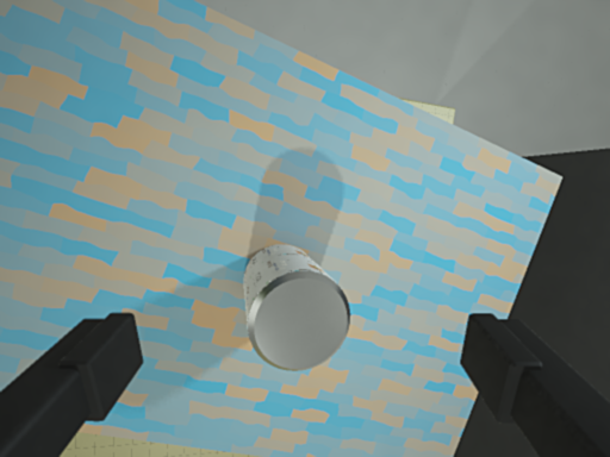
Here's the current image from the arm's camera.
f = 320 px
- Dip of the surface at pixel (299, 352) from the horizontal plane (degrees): 0
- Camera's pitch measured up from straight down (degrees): 15
